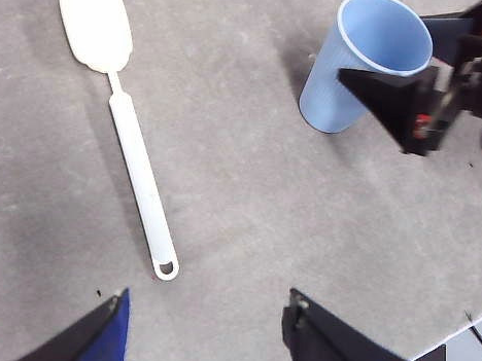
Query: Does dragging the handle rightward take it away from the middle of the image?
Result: no
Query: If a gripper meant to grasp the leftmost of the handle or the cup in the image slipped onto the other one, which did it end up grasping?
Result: the cup
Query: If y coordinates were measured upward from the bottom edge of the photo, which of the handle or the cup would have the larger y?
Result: the cup
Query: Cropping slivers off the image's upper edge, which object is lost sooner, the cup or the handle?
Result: the cup
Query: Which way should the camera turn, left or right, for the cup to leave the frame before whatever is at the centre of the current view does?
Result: left
